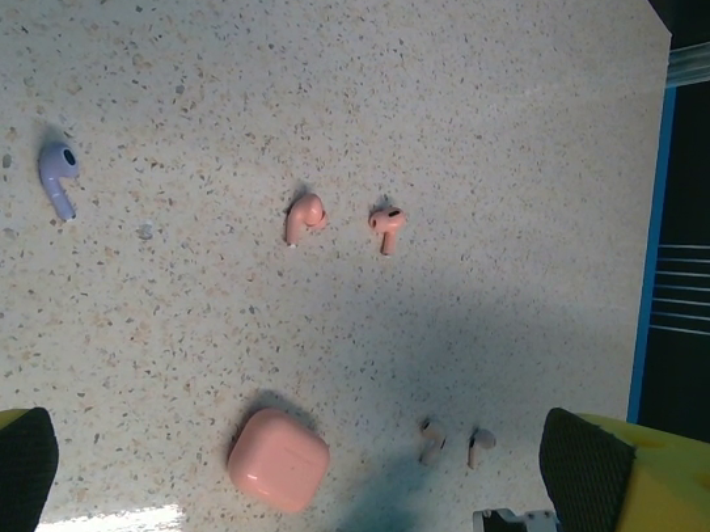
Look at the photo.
Along the approach direction, how far must the gripper still advance to reach the coral case at column 279, row 459, in mm?
Approx. 119 mm.
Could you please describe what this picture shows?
A speckled, light-coloured surface is seen from above with several small wireless earbuds and a rounded pink case scattered on it, and parts of a gripper at the lower left and right edges.
In the wrist view, how should the gripper be shifted to sit in line with the coral case at column 279, row 459, in mm?
Slide 9 mm to the left and 145 mm down.
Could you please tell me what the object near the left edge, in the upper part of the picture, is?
It is a light purple wireless earbud.
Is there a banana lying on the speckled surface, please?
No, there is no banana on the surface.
